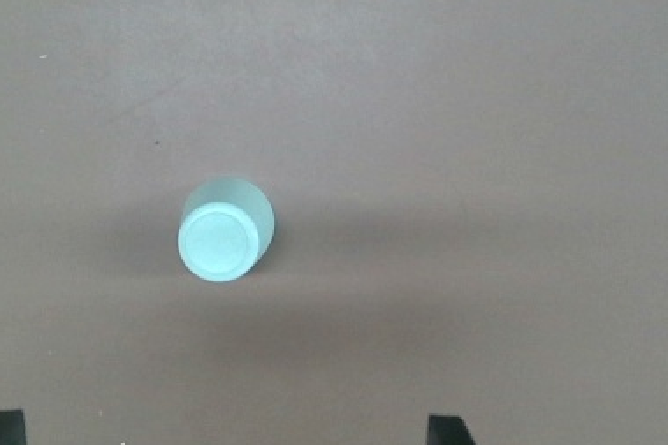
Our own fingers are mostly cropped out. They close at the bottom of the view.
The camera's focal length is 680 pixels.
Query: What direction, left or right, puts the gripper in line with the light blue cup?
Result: left
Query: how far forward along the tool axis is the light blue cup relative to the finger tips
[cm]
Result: ~30.6 cm
